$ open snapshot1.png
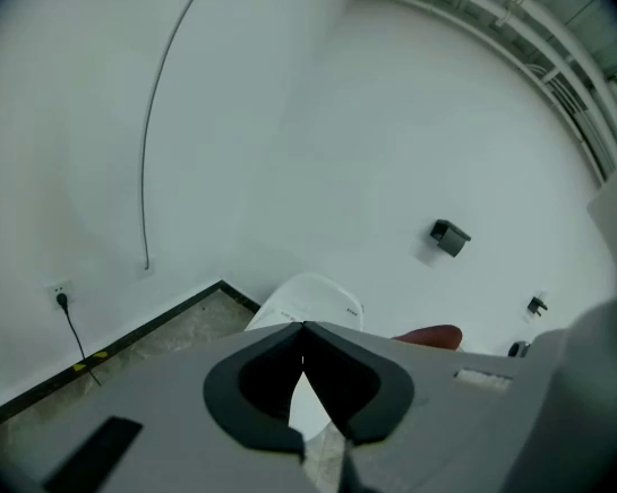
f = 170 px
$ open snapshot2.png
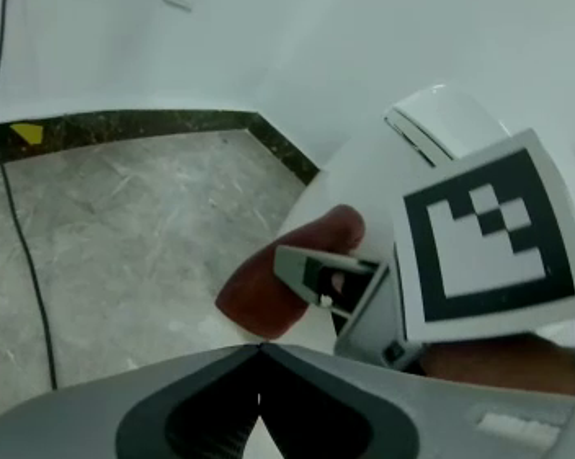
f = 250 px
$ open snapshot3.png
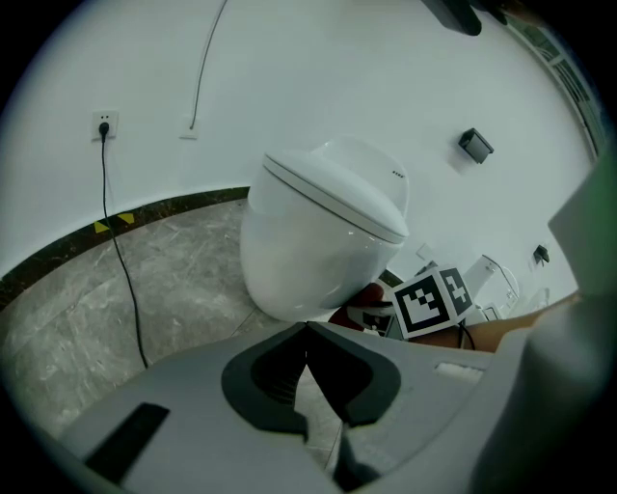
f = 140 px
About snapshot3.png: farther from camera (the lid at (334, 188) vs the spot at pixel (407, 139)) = spot at pixel (407, 139)
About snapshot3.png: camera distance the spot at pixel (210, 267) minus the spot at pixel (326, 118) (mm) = -245
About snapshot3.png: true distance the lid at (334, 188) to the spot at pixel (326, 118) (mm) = 912
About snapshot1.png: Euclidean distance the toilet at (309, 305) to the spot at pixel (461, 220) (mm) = 925
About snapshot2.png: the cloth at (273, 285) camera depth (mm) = 200
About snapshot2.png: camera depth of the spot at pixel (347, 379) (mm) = 75
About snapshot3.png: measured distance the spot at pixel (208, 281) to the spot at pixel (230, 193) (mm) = 639
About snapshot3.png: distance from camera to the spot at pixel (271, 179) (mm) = 191
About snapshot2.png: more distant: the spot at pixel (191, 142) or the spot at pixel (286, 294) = spot at pixel (191, 142)
